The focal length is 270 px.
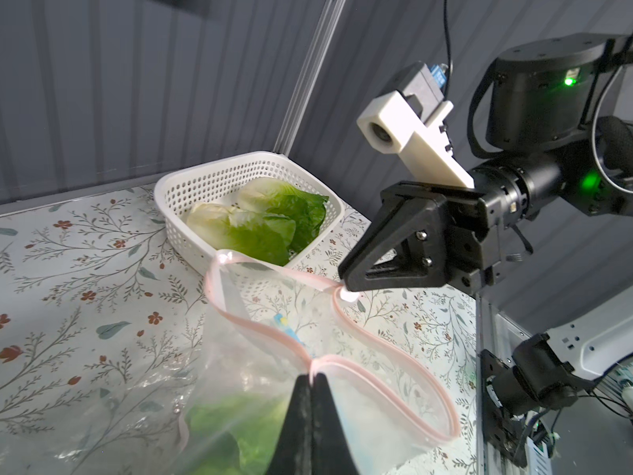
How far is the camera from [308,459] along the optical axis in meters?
0.062

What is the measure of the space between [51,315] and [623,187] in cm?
54.3

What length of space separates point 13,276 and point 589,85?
561 millimetres

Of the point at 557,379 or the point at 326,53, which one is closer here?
the point at 557,379

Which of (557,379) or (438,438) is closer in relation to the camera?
(438,438)

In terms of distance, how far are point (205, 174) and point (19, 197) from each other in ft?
0.859

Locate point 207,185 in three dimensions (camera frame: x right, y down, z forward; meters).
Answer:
(-0.204, -0.091, 0.494)

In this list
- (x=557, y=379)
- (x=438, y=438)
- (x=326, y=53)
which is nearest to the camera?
(x=438, y=438)

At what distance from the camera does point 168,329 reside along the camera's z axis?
0.337 meters

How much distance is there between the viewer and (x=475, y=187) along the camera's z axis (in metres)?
0.190

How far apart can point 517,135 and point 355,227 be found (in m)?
0.536

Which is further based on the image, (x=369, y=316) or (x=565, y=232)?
(x=565, y=232)

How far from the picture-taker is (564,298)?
667 mm

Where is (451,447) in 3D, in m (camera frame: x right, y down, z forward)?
(0.198, 0.289, 0.397)

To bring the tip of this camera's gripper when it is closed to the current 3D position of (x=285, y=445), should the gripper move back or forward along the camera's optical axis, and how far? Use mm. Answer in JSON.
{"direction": "back", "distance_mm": 31}

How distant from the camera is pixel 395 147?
0.177 metres

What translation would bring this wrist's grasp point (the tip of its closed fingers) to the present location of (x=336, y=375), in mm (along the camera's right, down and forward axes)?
(10, 0, 9)

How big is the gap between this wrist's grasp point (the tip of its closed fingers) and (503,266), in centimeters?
17.0

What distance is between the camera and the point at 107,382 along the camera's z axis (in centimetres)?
27.3

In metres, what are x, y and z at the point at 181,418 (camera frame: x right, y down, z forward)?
(-0.141, 0.176, 0.273)

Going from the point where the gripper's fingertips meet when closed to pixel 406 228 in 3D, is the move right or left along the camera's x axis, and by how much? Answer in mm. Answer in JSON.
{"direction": "right", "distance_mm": 64}

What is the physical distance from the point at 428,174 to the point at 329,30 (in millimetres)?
695

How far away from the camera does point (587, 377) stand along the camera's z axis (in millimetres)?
395

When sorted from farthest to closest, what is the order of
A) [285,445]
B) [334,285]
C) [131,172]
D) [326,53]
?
[326,53] → [131,172] → [334,285] → [285,445]

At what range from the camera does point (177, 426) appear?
0.273 m

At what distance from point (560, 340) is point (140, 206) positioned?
703 millimetres

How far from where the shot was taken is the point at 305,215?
479 millimetres
